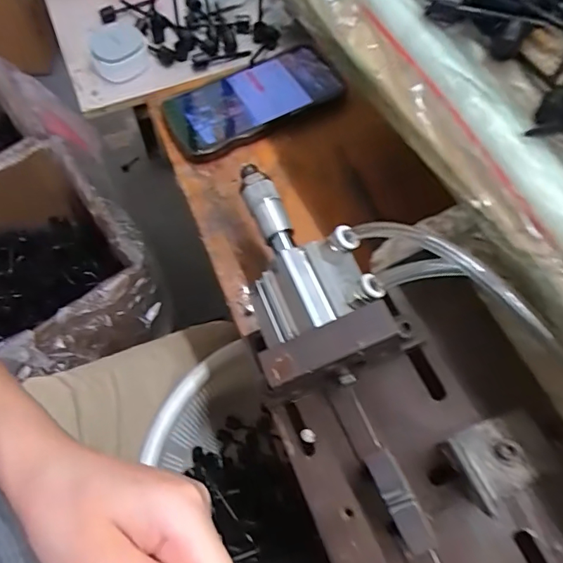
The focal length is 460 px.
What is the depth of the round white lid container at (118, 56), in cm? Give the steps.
Edge pixels: (119, 21), (119, 83)
Physical size ≈ 6.4 cm
Apparent size = 83 - 21 = 62 px
Distance = focal length × physical size / apparent size = 460 × 6.4 / 62 = 47.5 cm
